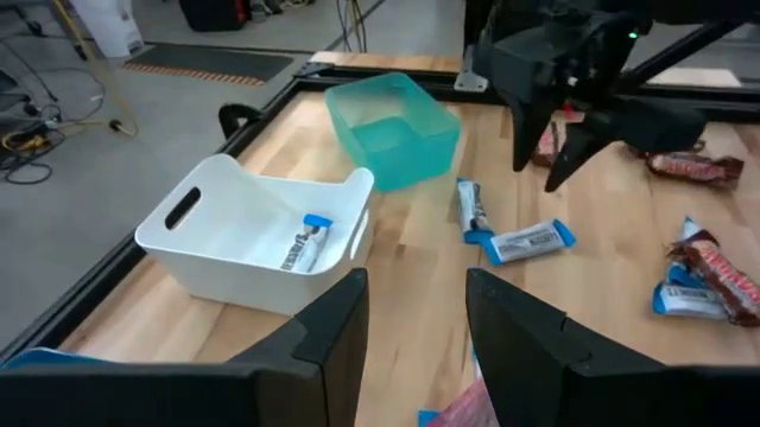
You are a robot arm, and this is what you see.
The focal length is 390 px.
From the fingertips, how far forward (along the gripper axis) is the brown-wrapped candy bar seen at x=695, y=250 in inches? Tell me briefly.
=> 8.5 inches forward.
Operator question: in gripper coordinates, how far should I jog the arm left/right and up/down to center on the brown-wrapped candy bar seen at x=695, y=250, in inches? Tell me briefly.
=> Go 10.6 inches right and 3.6 inches down.
